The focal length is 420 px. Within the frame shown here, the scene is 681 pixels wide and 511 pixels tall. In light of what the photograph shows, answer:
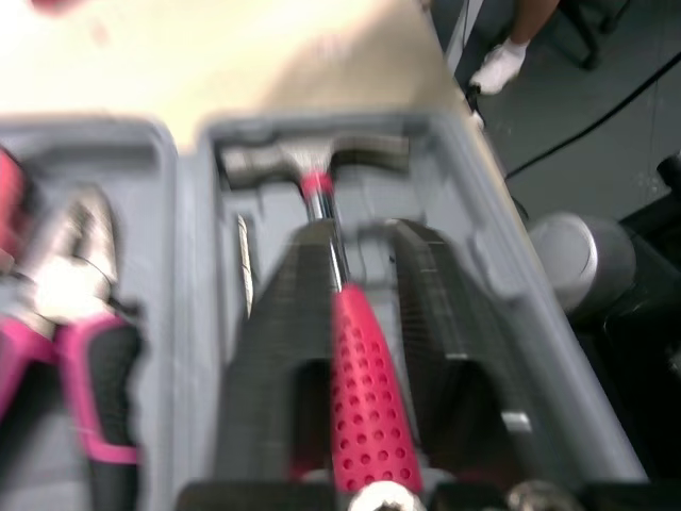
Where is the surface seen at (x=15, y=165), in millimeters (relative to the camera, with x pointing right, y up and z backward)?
(-116, 32, -147)

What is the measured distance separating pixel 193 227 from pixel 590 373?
0.133 metres

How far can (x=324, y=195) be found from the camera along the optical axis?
15.3cm

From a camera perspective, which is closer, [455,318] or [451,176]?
[455,318]

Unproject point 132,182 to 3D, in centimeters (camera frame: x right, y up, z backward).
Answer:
(-8.2, 2.9, -16.3)

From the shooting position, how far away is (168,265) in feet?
0.426

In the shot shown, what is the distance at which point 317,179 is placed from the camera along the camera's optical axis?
0.510 ft

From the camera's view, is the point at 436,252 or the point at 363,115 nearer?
the point at 436,252

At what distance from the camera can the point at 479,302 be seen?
67mm

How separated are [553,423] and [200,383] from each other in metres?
0.089

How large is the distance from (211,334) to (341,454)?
0.192 ft

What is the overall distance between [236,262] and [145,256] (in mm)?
33

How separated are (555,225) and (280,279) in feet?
1.150

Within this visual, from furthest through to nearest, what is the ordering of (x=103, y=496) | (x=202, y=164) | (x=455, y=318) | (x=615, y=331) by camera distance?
(x=615, y=331), (x=202, y=164), (x=103, y=496), (x=455, y=318)

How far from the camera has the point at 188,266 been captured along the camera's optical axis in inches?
5.11

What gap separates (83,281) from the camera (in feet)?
0.430

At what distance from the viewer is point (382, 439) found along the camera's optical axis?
0.076 m

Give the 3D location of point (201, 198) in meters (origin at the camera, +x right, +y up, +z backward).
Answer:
(-0.047, 0.019, -0.142)

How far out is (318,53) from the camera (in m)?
0.244

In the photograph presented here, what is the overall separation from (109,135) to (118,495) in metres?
0.120

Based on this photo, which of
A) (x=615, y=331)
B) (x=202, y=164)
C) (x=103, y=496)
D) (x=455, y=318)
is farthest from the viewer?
(x=615, y=331)

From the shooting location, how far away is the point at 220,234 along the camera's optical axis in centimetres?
14.4
